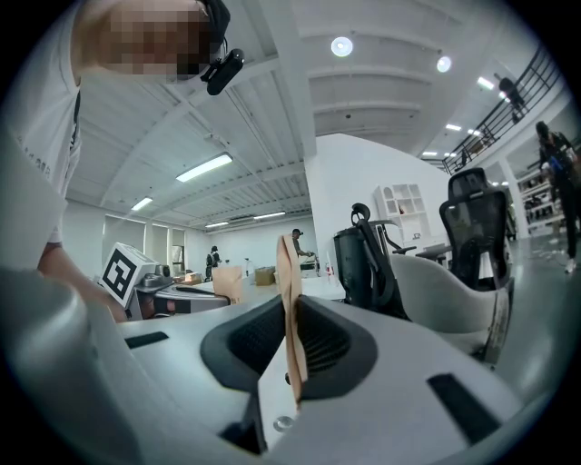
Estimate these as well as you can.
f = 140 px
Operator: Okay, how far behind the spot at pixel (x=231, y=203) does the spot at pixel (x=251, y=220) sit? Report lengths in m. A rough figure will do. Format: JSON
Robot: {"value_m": 0.7}
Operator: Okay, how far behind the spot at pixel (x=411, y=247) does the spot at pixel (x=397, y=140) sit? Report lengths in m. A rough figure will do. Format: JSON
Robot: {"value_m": 3.7}
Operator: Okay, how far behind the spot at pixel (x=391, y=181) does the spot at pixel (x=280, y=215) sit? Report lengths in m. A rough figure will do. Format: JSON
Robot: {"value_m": 2.6}
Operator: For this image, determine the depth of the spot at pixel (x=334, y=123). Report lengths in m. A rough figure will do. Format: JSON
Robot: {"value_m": 4.8}
